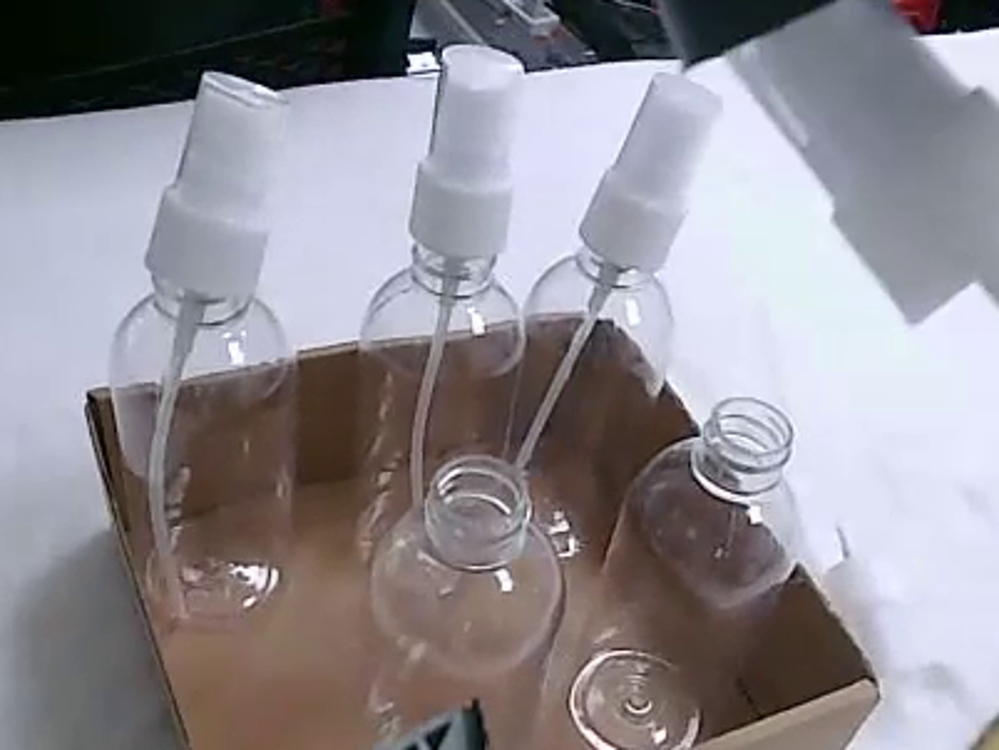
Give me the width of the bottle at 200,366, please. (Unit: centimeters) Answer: 4.0 centimeters
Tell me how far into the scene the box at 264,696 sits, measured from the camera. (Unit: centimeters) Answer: 31.2 centimeters
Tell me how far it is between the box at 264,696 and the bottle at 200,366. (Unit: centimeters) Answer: 10.0 centimeters
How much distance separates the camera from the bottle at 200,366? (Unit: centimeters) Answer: 26.0 centimeters
